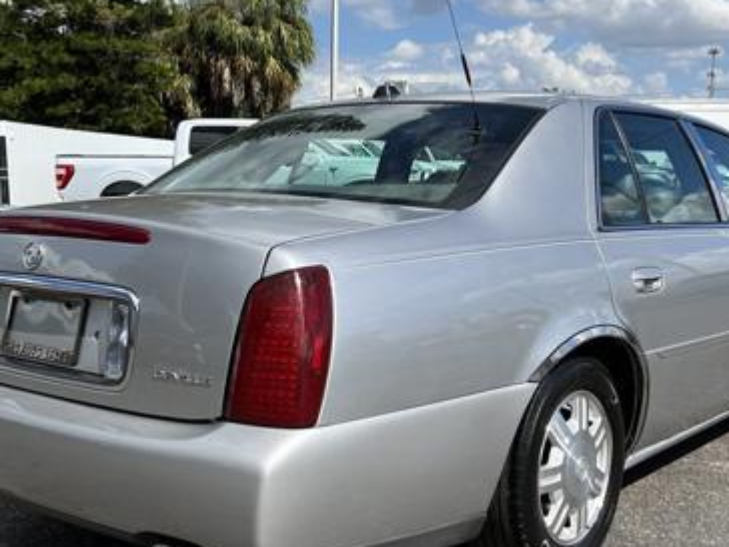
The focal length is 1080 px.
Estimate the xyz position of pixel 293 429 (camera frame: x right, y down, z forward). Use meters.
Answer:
(-0.16, 0.36, 2.47)

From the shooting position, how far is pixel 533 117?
3.58 metres

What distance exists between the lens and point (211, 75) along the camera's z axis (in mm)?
33721

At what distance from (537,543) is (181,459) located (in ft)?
3.84

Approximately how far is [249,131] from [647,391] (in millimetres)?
1868

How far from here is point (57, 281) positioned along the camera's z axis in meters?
2.87

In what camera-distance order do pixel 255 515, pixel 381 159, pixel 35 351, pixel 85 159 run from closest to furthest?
pixel 255 515, pixel 35 351, pixel 381 159, pixel 85 159

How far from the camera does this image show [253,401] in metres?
2.51

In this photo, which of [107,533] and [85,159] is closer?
[107,533]

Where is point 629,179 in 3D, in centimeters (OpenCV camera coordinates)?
(95, -33, 390)

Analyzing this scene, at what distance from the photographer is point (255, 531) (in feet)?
7.95

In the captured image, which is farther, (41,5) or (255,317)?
(41,5)

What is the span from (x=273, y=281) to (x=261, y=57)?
3163 centimetres

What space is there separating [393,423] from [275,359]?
0.35 meters

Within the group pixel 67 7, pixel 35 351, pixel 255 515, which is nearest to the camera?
pixel 255 515

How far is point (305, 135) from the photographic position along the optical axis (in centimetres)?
401

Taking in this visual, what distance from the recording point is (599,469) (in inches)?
135

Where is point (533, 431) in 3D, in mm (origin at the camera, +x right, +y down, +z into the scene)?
(475, 444, 3017)

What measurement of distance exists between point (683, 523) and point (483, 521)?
1.27 metres

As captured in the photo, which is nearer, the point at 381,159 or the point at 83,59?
the point at 381,159

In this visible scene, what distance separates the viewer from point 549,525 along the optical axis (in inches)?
127

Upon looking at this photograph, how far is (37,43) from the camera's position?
3086 cm

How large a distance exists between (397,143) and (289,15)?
32798 millimetres
